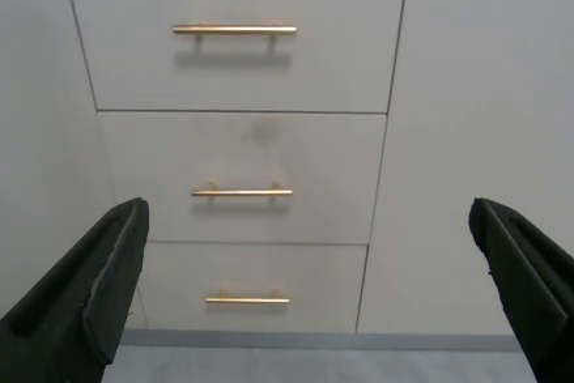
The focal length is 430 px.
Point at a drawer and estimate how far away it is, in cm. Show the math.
Position in the image: (318, 69)
Edge pixels: (85, 49), (394, 49)
Apparent span = 394 − 85 = 309 px
True span ≈ 38.6 cm
Depth = focal length × true span / apparent span = 430 × 38.6 / 309 = 53.7 cm
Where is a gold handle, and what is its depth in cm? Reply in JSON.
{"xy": [220, 299], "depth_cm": 79.1}
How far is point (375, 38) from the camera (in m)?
0.52
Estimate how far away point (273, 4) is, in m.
0.50
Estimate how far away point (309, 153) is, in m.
0.62
